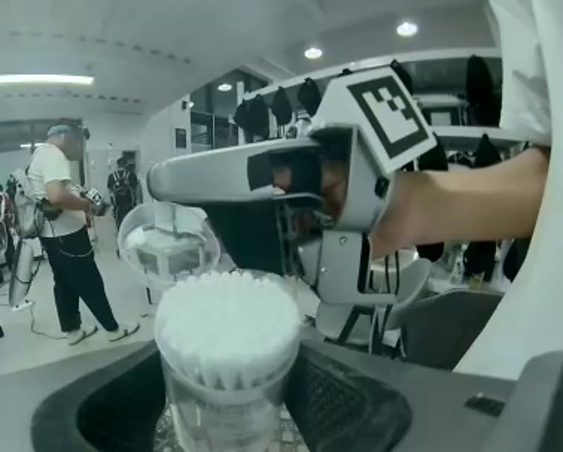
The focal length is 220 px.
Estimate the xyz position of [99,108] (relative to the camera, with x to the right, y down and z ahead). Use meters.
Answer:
(-3.224, -2.295, 3.003)

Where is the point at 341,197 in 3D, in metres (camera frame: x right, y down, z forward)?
(0.036, -0.017, 0.137)

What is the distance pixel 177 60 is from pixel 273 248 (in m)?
3.422

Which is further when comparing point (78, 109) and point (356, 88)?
point (78, 109)

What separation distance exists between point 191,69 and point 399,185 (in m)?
3.658

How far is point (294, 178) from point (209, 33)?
114.30 inches

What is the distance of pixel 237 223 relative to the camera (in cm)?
14.9

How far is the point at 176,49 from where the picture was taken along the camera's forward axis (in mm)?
2166

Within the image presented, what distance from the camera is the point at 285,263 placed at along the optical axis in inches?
6.42

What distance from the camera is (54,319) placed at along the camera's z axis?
4.077 feet

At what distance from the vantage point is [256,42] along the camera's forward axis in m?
2.295

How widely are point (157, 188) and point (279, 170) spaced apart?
2.89 inches

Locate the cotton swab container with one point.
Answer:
[227,364]

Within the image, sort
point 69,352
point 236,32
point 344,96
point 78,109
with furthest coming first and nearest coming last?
1. point 78,109
2. point 236,32
3. point 69,352
4. point 344,96

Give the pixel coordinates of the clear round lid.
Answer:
(167, 251)

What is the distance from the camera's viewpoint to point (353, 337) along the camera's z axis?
1.051m

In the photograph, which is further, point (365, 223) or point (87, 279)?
point (87, 279)

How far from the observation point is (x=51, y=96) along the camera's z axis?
2179mm

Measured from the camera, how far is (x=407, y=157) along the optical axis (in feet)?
0.430
